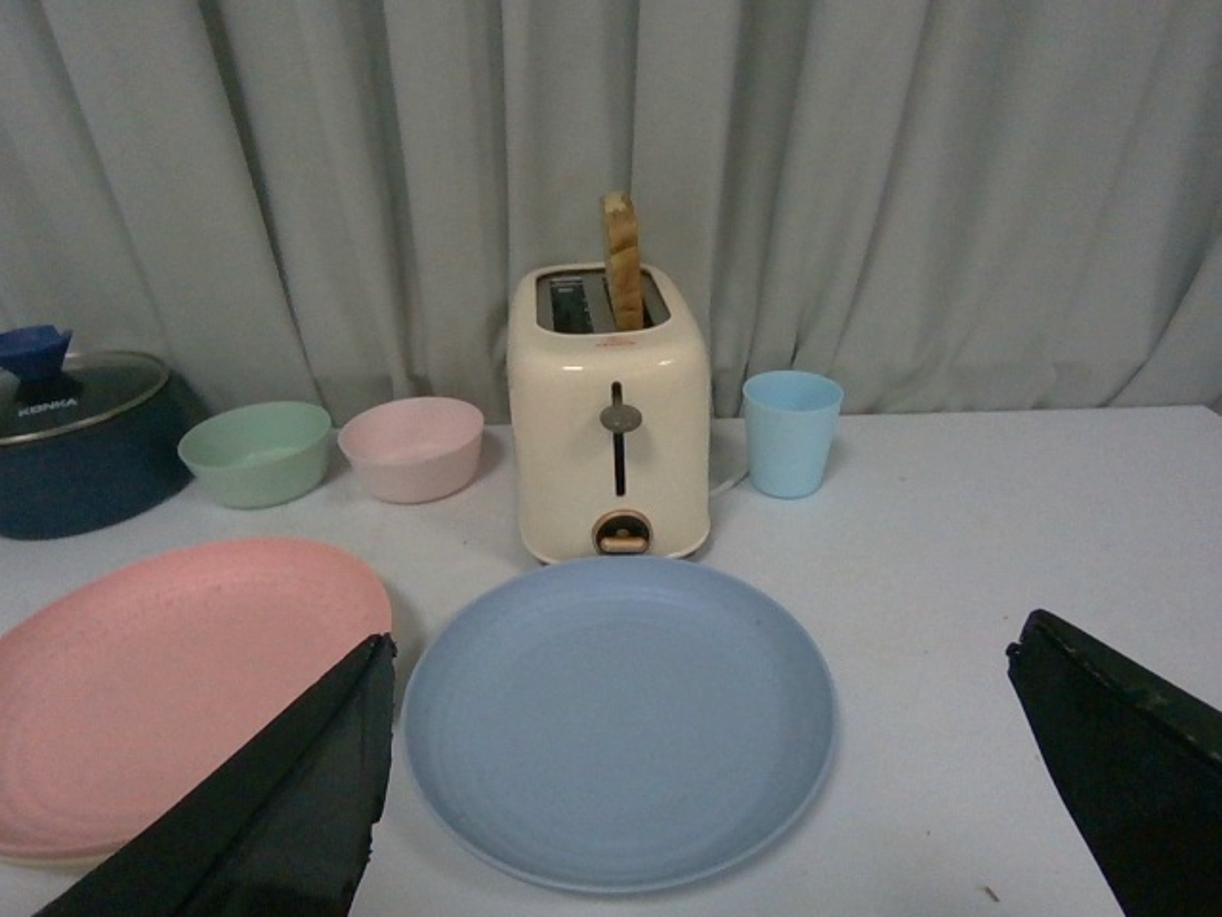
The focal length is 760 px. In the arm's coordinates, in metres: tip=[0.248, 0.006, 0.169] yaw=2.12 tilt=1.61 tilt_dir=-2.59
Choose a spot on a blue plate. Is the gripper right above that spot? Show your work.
Blue plate: at (621, 717)
Where the gripper would land: below the image
Error right in the image ≈ -0.011 m
Error up in the image ≈ 0.225 m
Image right, in the arm's axes = (cos(yaw), sin(yaw)) = (cos(2.12), sin(2.12)) = (-0.522, 0.853)
Image up, in the arm's axes = (-sin(yaw), cos(yaw)) = (-0.853, -0.522)
Move = error right · image right + error up · image up = -0.011 · (-0.522, 0.853) + 0.225 · (-0.853, -0.522) = (-0.186, -0.127) m
Goal = tip + move = (0.248, 0.006) + (-0.186, -0.127) = (0.062, -0.121) m
Length of the move = √((-0.186)² + (-0.127)²) = 0.225 m
Lined up (within 0.02 m)? 0.225 ≥ 0.02, so no
